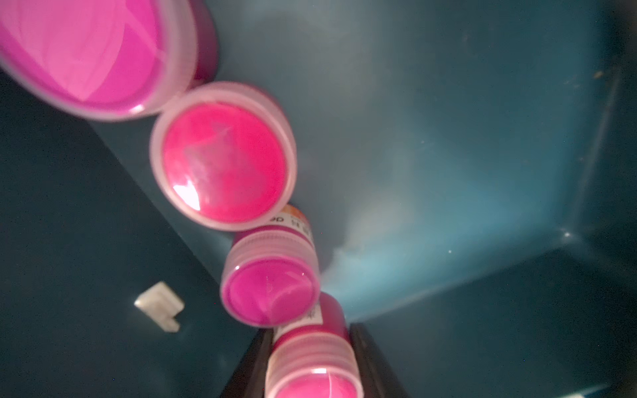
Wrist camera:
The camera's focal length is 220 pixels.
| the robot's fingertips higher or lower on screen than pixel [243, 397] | Higher. |
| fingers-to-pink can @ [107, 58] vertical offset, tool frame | 9 centimeters up. |
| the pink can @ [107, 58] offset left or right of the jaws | 4 centimeters left. |
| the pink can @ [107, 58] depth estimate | 4 centimeters. |
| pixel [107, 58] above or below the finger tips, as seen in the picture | Above. |
